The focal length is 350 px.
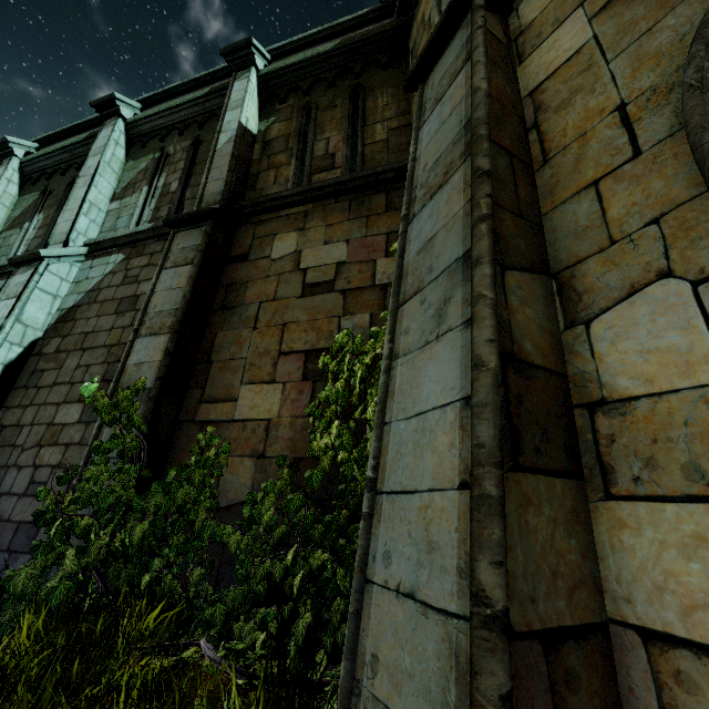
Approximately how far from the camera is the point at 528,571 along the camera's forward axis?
4.33 ft

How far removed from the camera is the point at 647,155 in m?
1.90

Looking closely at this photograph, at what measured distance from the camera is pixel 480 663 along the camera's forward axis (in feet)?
3.45

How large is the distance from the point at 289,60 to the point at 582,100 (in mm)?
7006

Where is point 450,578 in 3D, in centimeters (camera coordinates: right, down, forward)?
(35, 82, 129)

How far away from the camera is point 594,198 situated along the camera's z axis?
2.08m

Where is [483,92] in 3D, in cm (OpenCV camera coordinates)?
(85, -172, 233)

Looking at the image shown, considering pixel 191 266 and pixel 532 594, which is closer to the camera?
pixel 532 594

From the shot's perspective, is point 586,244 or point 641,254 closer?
point 641,254

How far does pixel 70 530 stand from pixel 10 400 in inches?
156

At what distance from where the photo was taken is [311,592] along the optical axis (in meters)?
2.83

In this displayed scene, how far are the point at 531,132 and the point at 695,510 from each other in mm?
2658

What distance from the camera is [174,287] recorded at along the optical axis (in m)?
4.92

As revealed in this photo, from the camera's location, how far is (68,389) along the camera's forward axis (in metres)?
5.37

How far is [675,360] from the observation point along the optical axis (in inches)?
60.0

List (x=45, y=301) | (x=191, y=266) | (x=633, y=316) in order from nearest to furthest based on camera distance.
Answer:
1. (x=633, y=316)
2. (x=191, y=266)
3. (x=45, y=301)

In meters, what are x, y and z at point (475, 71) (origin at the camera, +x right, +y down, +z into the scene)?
(0.85, -1.98, 2.48)

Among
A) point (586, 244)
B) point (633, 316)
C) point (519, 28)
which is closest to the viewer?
point (633, 316)

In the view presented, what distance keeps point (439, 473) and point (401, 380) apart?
672 millimetres

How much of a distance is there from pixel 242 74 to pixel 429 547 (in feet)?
30.3

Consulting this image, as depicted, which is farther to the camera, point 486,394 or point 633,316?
point 633,316

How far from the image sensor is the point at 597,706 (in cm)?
127

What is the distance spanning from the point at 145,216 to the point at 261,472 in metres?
6.18
